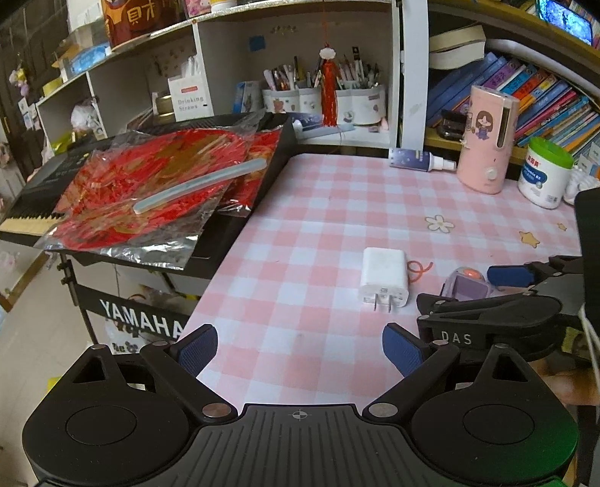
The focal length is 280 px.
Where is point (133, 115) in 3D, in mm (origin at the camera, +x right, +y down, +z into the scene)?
(-534, -419, 735)

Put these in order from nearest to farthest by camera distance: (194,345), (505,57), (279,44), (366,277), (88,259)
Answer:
1. (194,345)
2. (366,277)
3. (88,259)
4. (505,57)
5. (279,44)

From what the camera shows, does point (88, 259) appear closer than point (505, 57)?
Yes

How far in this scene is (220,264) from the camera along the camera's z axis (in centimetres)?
31.9

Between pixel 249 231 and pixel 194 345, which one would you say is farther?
pixel 249 231

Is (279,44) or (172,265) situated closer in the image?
(172,265)

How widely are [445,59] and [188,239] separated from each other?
0.490m

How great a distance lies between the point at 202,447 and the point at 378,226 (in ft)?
1.054

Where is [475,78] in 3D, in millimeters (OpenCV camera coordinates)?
(335, -326, 403)

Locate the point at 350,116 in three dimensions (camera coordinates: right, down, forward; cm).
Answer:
(11.5, -29.6, 60.7)

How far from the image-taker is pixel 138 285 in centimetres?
109.3

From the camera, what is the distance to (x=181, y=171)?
0.378 metres

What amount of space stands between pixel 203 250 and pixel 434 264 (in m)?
0.258

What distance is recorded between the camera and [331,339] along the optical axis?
0.229 m

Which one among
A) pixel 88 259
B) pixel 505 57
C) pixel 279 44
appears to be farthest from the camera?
pixel 279 44

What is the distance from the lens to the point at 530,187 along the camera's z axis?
35.4cm

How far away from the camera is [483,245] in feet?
0.977

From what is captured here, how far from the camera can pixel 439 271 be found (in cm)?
27.5

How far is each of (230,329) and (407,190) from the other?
31.3cm

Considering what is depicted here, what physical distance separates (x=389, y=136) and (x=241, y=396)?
52.3 centimetres

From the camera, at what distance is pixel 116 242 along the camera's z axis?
270mm

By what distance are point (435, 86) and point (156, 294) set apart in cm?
124.2

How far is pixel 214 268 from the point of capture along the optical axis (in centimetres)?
31.5
